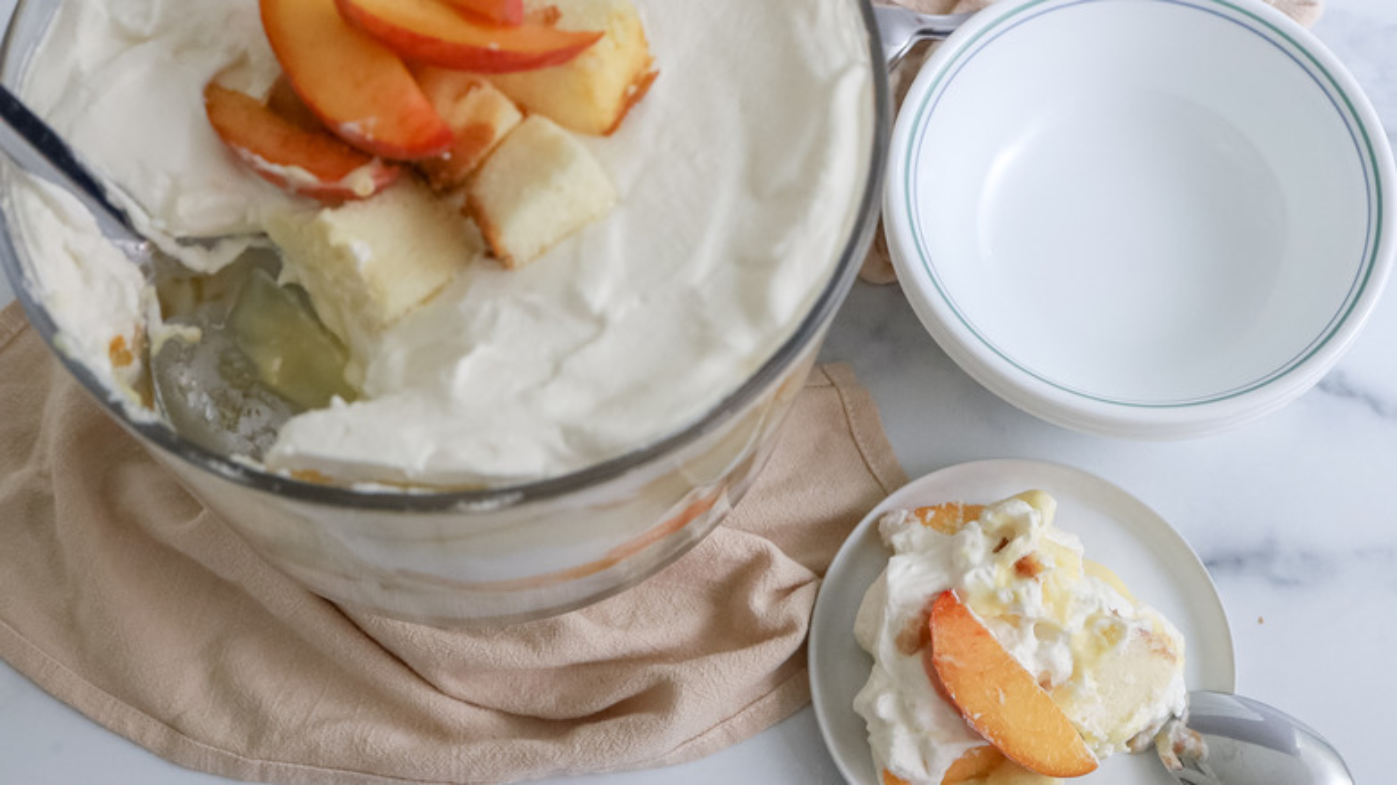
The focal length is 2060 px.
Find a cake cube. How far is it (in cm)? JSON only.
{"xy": [373, 257], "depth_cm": 47.7}
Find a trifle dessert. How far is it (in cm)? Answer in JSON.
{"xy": [1005, 649], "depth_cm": 55.4}
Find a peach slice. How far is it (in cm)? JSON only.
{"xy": [294, 151], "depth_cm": 48.5}
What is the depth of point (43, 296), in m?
0.466
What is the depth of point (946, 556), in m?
0.578
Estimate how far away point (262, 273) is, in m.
0.516
